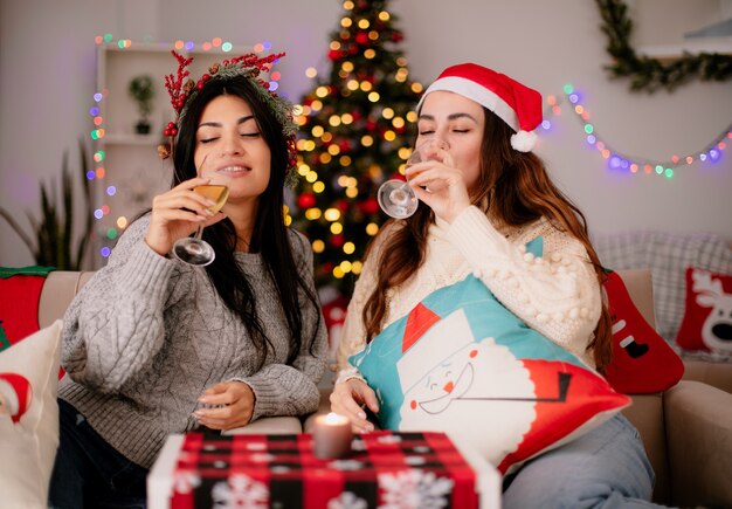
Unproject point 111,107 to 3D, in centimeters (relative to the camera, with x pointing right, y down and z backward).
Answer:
(-155, -90, -449)

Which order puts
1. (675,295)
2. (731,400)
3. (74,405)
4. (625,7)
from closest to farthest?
(74,405) < (731,400) < (675,295) < (625,7)

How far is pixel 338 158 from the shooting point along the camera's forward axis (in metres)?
4.01

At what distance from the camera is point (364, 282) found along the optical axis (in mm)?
2023

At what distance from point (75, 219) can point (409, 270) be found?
3.16m

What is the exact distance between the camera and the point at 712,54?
4547 mm

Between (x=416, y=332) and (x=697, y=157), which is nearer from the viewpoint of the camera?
(x=416, y=332)

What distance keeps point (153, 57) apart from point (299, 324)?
3142 millimetres

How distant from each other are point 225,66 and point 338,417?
1169mm

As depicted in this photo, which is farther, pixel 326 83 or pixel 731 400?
pixel 326 83

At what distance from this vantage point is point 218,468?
1010 millimetres

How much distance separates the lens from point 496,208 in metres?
1.95

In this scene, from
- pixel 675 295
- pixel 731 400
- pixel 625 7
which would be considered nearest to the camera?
pixel 731 400

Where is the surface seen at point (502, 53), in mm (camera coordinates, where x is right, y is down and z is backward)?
(873, -1289, -4719)

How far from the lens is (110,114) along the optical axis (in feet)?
14.7

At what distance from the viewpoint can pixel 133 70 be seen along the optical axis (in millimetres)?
4492

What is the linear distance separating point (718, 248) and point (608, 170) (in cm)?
92

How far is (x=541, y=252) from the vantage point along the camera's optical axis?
1.68 meters

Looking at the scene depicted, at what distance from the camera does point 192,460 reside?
3.44 feet

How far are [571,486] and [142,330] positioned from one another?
34.8 inches

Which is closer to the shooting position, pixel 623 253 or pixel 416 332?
pixel 416 332

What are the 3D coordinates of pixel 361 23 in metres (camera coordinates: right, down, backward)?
(-0.02, -1.26, -4.03)

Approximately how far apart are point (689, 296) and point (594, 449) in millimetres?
2628
